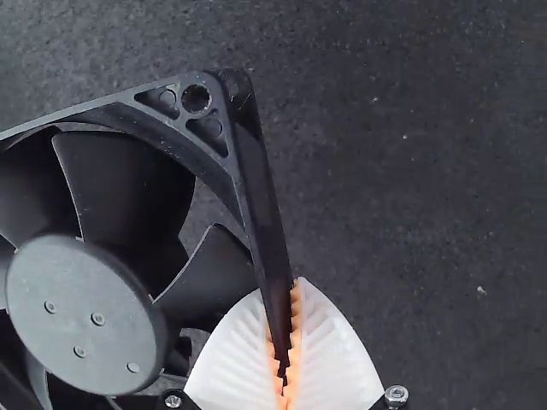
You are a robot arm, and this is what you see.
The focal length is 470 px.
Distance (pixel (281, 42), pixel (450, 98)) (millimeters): 72
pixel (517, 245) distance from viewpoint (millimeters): 188
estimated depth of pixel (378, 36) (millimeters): 173
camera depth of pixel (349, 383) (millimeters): 109
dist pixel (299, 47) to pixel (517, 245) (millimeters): 129
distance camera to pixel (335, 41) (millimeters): 176
